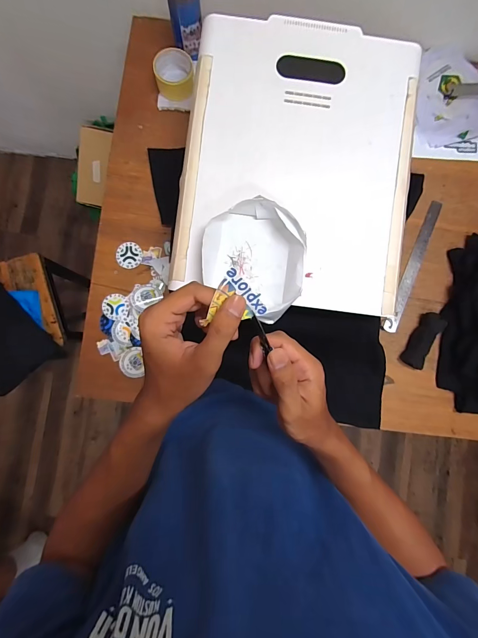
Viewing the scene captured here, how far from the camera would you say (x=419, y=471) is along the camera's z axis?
146.6 cm

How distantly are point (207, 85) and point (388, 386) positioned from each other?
0.704 m

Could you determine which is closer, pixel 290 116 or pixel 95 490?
pixel 95 490

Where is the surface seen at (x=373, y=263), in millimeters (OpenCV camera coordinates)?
(234, -97, 543)

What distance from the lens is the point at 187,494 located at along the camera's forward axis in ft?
1.000

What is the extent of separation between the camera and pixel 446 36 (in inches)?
30.21

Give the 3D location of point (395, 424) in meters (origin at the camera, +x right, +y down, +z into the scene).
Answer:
(0.350, 0.236, 0.696)

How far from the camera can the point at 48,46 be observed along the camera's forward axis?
1299mm

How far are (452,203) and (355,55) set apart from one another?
395mm

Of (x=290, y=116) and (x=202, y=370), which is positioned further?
(x=290, y=116)

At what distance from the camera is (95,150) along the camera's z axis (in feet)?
3.708

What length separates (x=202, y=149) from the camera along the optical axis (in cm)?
54.6

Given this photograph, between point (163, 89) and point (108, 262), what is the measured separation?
0.416m

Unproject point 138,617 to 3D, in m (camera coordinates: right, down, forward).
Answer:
(-0.065, 0.194, 0.203)

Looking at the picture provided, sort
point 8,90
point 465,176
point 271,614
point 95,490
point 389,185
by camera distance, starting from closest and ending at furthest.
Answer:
point 271,614
point 95,490
point 389,185
point 465,176
point 8,90

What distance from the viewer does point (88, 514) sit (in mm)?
303

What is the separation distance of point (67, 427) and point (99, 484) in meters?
1.330

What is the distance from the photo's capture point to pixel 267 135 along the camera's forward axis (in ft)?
1.813

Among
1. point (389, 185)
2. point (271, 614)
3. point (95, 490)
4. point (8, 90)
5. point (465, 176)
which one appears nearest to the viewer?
point (271, 614)

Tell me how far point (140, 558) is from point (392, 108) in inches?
28.63

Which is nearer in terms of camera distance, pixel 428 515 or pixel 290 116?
pixel 290 116

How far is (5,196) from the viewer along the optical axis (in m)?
1.536

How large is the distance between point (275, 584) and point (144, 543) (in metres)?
0.109
